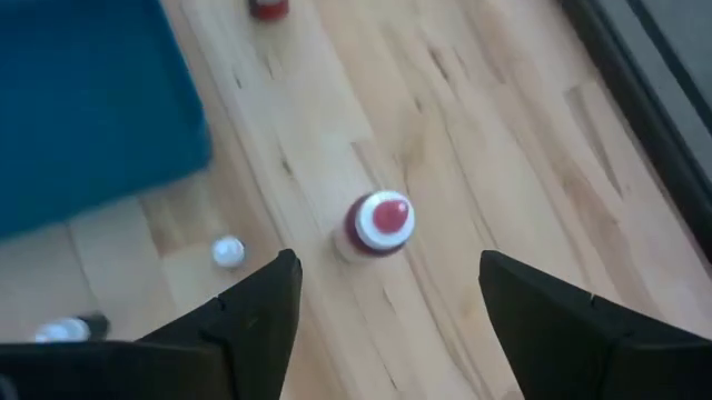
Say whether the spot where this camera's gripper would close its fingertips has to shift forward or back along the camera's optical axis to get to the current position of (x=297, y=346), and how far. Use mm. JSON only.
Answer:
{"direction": "forward", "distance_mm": 135}

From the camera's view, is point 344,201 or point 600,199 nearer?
point 344,201

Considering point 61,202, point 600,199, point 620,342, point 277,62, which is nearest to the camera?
point 620,342

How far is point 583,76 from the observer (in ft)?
1.09

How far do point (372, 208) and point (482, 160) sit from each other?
16.0 centimetres

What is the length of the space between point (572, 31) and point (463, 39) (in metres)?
0.11

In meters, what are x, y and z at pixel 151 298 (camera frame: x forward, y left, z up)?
(0.236, 0.135, -0.063)

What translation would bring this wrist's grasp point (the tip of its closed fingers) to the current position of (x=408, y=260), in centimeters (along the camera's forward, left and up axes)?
(16.0, -2.8, -2.4)

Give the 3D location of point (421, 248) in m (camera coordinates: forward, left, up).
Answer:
(0.272, -0.048, -0.034)

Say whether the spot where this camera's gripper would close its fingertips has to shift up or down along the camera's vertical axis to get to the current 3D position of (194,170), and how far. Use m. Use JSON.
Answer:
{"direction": "up", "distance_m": 0.041}

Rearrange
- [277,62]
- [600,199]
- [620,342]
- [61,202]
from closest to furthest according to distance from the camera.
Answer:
[620,342]
[61,202]
[277,62]
[600,199]

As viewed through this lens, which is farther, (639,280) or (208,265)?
(639,280)

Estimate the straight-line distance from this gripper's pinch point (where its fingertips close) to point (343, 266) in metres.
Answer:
0.15

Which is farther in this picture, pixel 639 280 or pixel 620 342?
pixel 639 280

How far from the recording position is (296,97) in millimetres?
282

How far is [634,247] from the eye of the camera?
0.992 ft

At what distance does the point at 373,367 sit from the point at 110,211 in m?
0.21

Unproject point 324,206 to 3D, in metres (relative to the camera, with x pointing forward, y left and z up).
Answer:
(0.267, 0.024, -0.002)

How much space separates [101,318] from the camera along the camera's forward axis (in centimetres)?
22.6

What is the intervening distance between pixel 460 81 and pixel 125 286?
0.973 feet

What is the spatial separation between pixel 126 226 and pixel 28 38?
0.515 ft

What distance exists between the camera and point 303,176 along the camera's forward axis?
269 mm

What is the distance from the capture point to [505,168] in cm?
29.8

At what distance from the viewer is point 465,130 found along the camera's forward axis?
299 millimetres

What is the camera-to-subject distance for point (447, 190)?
0.937 feet

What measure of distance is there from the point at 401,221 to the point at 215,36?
223 millimetres

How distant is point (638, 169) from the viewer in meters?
0.32
